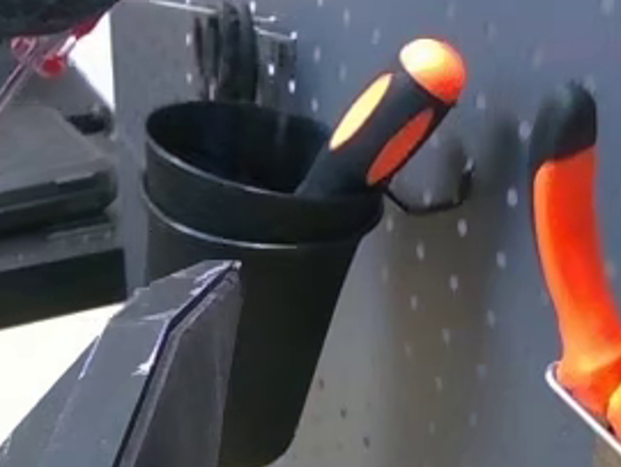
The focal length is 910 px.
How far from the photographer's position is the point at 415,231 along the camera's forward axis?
36.7cm

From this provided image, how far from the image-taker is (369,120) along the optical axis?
280 mm

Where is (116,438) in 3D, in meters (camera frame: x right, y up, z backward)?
(-0.018, -0.020, -0.090)

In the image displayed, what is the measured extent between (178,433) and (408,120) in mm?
188

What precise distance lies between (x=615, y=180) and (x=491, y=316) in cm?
8.7

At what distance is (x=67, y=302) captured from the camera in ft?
3.48

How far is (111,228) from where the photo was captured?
108.6 cm

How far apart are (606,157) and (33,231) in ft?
2.95

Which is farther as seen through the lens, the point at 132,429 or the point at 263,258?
the point at 263,258

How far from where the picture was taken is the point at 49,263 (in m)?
1.03

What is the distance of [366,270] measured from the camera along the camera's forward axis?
413 millimetres

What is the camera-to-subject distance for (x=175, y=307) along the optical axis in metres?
0.11

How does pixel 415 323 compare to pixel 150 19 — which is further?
pixel 150 19

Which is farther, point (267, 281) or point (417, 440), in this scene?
point (417, 440)

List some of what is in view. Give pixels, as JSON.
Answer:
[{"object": "black cup", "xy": [249, 254]}]

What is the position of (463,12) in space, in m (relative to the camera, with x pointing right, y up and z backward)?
(0.053, 0.076, -0.308)

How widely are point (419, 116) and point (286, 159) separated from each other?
0.08m

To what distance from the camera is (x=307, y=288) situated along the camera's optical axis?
0.30 metres
